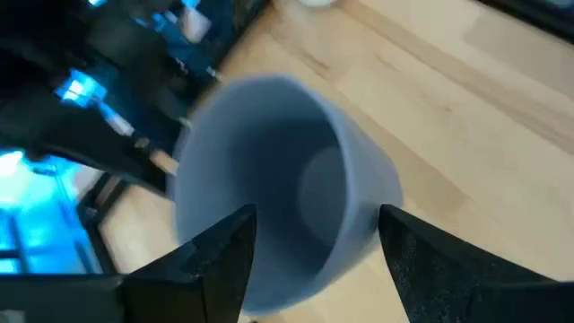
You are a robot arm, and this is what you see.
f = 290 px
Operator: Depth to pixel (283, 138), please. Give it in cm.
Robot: Around 17.4 centimeters.
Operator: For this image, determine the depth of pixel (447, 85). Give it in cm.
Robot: 36.3 centimeters or so.
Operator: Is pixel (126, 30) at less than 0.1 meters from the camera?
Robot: no
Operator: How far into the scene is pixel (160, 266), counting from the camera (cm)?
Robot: Somewhere near 6.2 centimeters.
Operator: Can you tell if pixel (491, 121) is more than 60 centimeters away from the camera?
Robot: no
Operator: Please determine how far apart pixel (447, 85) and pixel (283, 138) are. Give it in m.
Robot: Somewhere around 0.290 meters.
